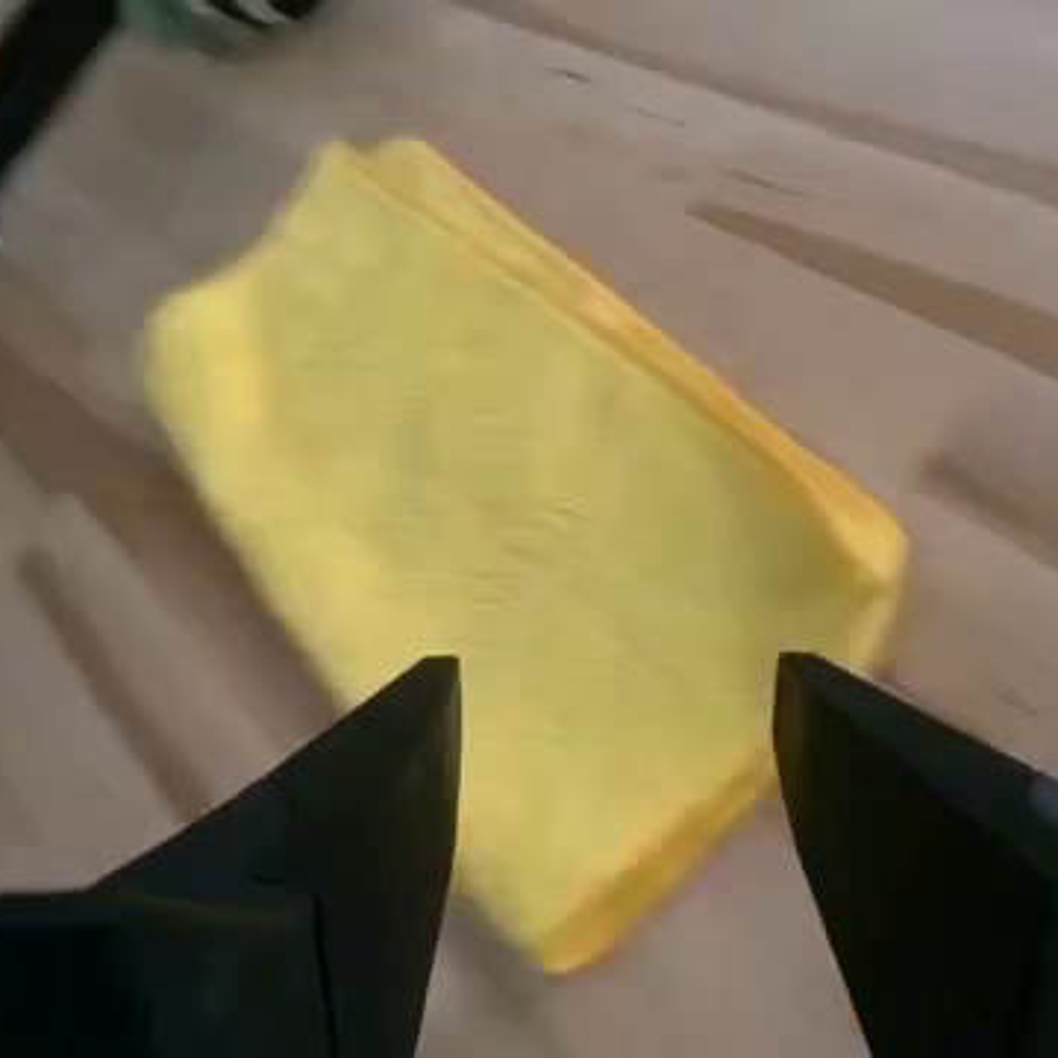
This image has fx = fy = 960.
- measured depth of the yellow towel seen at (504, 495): 30.7 cm
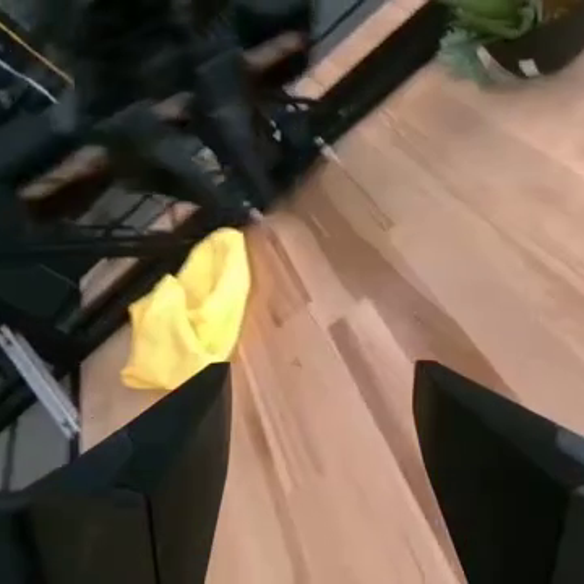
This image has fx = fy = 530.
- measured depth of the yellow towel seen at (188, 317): 54.0 cm
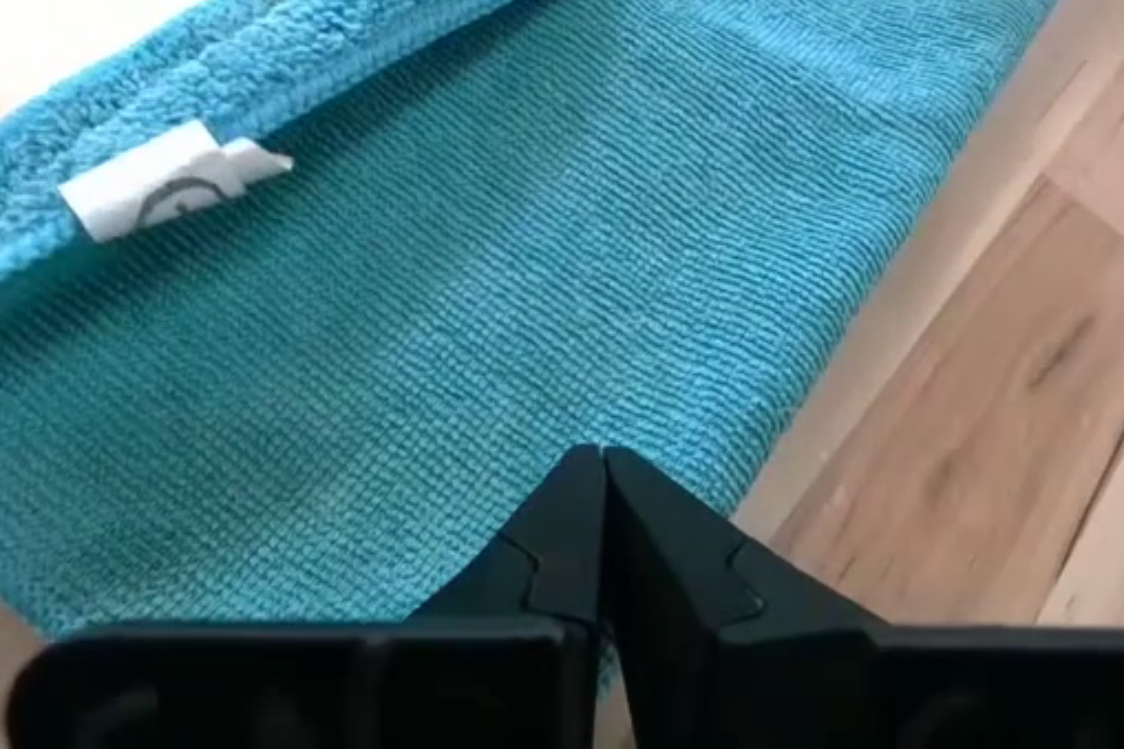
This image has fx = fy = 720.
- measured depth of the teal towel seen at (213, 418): 11.1 cm
